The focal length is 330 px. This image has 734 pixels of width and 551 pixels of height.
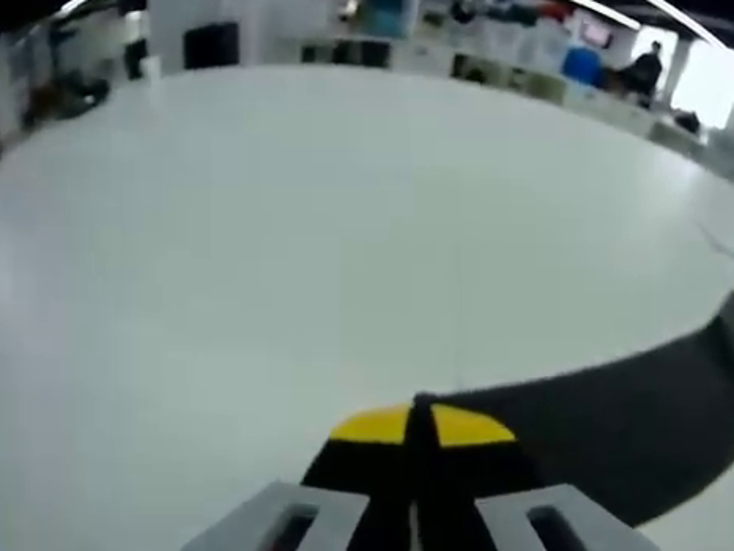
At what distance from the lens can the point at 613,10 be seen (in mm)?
2765

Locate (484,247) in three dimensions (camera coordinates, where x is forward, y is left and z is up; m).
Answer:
(0.249, -0.091, 0.021)

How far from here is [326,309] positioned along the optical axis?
199mm

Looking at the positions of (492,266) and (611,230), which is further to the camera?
(611,230)

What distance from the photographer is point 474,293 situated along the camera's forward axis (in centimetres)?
21.3

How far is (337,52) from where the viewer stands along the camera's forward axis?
2443 mm

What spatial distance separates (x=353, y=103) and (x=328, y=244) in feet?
1.208

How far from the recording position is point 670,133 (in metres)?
1.673

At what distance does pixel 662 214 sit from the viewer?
13.25 inches

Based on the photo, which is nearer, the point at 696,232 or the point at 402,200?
the point at 402,200

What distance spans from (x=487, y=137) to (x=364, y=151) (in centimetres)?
20.0

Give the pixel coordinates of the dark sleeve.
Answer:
(610, 425)

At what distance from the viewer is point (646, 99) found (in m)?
1.629

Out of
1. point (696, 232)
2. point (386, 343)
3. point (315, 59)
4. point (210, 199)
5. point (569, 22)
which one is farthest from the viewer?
point (569, 22)

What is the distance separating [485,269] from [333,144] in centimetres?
24.2

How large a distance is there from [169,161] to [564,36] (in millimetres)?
2434

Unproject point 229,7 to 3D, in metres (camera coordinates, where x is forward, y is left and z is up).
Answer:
(1.597, 1.041, 1.792)

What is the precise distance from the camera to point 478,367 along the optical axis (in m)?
0.173
